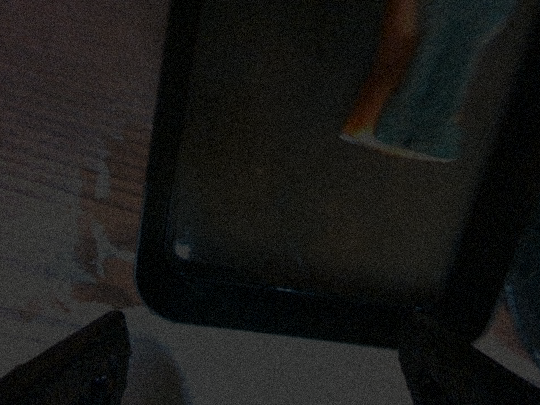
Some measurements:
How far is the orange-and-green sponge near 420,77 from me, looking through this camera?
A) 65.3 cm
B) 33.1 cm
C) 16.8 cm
C)
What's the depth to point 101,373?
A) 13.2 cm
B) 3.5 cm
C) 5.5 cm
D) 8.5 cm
D)
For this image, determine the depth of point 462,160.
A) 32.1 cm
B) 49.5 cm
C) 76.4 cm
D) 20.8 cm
D)
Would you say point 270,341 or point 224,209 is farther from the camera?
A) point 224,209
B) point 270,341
B)
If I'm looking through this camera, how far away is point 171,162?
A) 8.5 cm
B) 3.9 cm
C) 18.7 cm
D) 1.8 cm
C)
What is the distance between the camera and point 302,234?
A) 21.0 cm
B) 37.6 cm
A)
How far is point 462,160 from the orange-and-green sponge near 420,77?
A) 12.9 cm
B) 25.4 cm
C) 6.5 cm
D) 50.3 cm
C)
